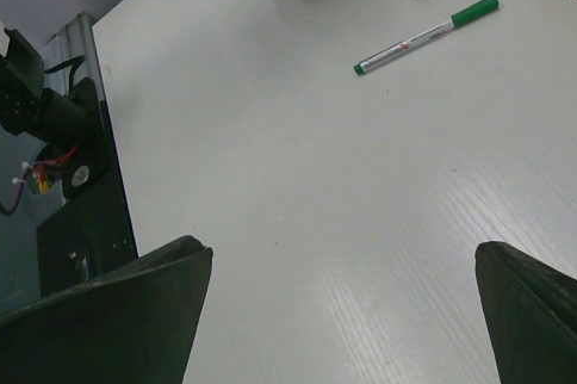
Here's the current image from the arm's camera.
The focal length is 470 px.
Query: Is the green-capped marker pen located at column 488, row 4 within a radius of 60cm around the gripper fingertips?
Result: Yes
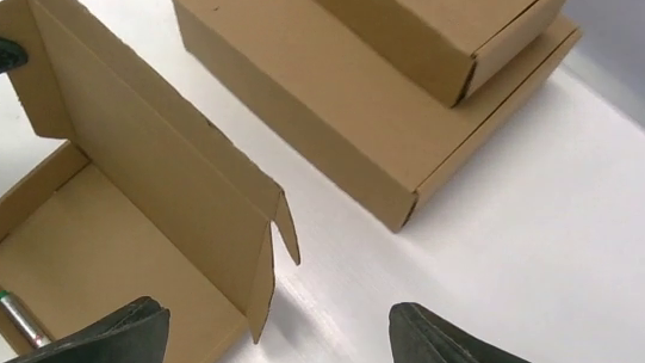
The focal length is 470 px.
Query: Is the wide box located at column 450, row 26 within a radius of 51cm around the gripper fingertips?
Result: Yes
